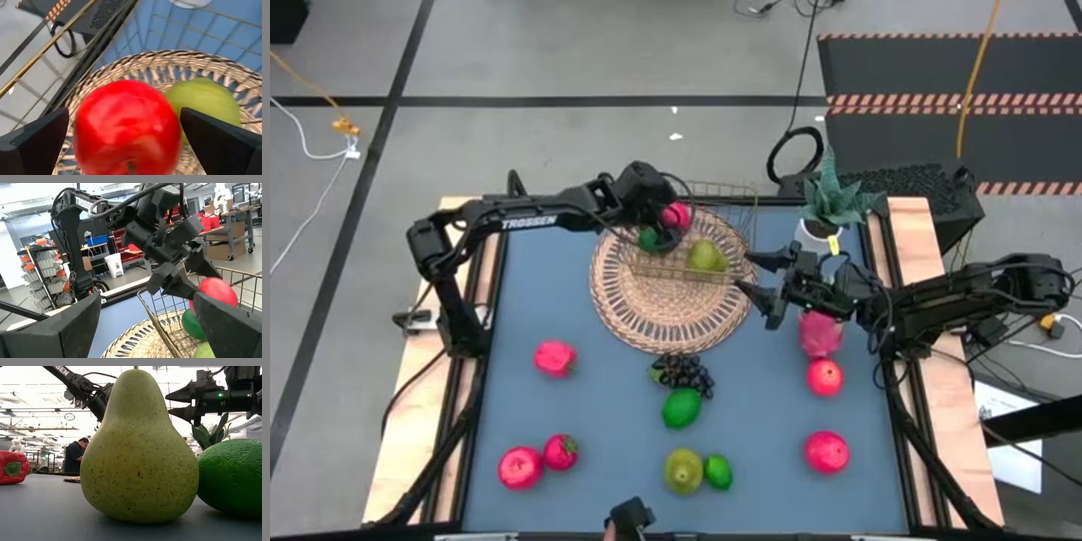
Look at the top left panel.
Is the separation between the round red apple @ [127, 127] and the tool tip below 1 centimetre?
no
